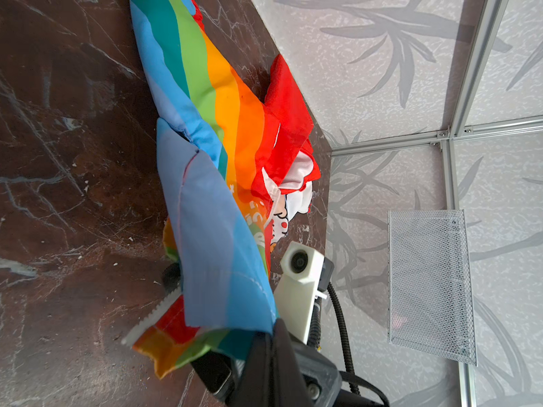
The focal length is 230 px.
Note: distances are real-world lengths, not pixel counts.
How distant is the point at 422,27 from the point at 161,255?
637 millimetres

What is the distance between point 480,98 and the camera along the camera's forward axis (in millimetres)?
630

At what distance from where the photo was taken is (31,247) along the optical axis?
0.170 metres

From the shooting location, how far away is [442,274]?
2.163 feet

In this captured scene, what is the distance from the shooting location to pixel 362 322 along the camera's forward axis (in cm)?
75.1

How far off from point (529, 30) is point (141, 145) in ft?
2.421

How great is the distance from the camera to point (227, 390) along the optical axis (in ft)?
0.587

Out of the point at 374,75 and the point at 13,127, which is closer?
the point at 13,127

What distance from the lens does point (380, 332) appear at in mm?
721

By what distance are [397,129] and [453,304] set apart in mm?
522

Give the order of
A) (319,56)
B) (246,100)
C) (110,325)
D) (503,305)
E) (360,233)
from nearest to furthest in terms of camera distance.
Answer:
(110,325) → (246,100) → (319,56) → (503,305) → (360,233)

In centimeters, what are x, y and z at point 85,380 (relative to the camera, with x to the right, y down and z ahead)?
(-16.4, 14.6, 19.8)

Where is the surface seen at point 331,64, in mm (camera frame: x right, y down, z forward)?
(153, -334, 591)

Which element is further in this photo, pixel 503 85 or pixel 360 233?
pixel 360 233

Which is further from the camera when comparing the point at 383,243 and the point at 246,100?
the point at 383,243

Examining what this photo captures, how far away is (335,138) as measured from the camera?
889 millimetres

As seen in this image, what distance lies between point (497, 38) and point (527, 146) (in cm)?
36.4

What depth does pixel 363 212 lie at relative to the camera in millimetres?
843

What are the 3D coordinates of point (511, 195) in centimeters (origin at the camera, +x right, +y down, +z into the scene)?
(67.9, -2.1, 66.0)

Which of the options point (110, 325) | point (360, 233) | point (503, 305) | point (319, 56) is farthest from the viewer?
point (360, 233)

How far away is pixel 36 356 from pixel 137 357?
0.284 ft

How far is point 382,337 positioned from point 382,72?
71.6 cm

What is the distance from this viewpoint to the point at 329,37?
0.525 metres
